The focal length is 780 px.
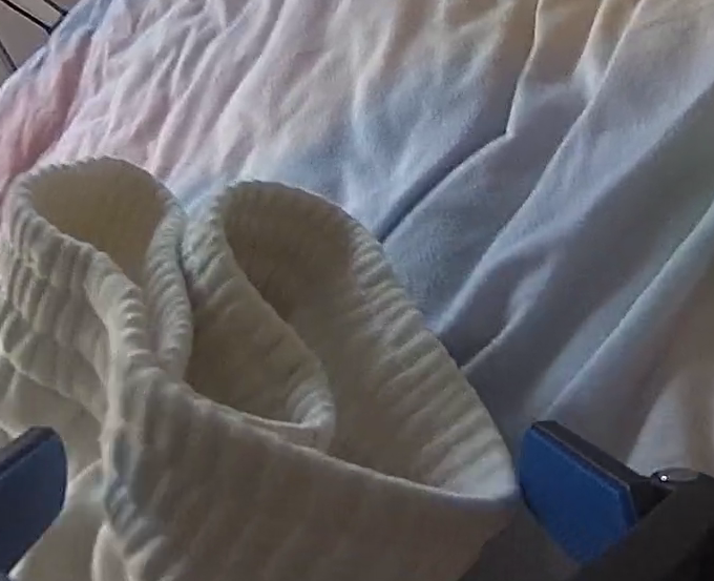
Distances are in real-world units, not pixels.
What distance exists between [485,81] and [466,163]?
1.62 inches

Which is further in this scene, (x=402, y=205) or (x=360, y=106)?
(x=360, y=106)

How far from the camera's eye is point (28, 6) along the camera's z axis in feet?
3.433

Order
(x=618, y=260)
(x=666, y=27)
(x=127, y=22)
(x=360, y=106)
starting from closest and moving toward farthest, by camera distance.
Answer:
1. (x=618, y=260)
2. (x=666, y=27)
3. (x=360, y=106)
4. (x=127, y=22)

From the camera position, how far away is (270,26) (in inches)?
16.08

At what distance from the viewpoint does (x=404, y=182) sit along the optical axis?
27.6 cm

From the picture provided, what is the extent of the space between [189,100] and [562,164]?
25.0 cm

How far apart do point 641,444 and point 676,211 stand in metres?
0.067

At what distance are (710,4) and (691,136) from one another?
0.059 m

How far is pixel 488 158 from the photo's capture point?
10.18 inches

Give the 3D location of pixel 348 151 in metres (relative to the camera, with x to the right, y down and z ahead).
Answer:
(-0.003, -0.055, 0.308)

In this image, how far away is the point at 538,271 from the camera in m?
0.221

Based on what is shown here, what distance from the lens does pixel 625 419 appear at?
0.185 meters

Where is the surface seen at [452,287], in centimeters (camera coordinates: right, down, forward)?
(2.9, -0.1, 24.2)

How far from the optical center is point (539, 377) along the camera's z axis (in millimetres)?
209

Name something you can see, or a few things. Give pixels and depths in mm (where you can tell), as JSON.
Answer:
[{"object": "bunched ribbed waistband", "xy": [236, 336]}, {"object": "bed sheet", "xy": [698, 21], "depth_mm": 231}]

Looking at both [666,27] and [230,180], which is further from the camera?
[230,180]

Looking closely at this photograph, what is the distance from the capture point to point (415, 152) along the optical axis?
28.4cm
